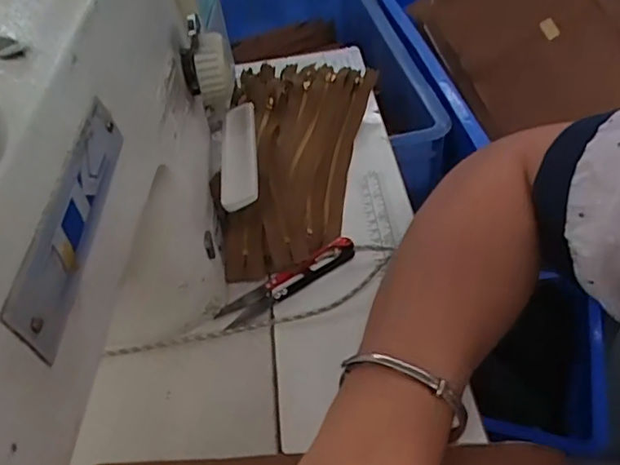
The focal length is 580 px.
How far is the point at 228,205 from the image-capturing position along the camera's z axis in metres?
0.371

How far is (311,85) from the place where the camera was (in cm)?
51.8

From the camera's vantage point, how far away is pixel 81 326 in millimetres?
183

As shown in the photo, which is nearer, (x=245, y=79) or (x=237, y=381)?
(x=237, y=381)

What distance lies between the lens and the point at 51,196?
182mm

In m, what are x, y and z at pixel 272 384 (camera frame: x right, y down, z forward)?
(-0.023, 0.093, 0.355)

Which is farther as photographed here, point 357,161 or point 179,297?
point 357,161

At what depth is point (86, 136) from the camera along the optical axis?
208 mm

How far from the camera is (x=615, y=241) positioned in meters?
0.268

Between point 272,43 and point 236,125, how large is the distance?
0.597 metres

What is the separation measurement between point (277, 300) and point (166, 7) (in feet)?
0.650

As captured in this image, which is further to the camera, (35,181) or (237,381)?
(237,381)

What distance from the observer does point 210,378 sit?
358mm

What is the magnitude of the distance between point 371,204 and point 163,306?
0.584ft

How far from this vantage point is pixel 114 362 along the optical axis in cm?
37.1

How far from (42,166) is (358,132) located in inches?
14.64

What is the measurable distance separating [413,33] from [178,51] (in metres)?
0.505

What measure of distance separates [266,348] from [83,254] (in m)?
0.197

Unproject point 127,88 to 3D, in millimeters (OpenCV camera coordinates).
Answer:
(-85, -67, 271)

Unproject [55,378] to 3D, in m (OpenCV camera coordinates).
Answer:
(-0.072, 0.041, 0.164)

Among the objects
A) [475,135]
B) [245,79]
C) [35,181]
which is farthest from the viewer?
[475,135]

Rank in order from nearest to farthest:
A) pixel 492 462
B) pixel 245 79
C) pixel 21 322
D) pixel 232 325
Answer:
pixel 21 322 < pixel 492 462 < pixel 232 325 < pixel 245 79

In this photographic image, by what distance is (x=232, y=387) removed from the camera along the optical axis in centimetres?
35.5
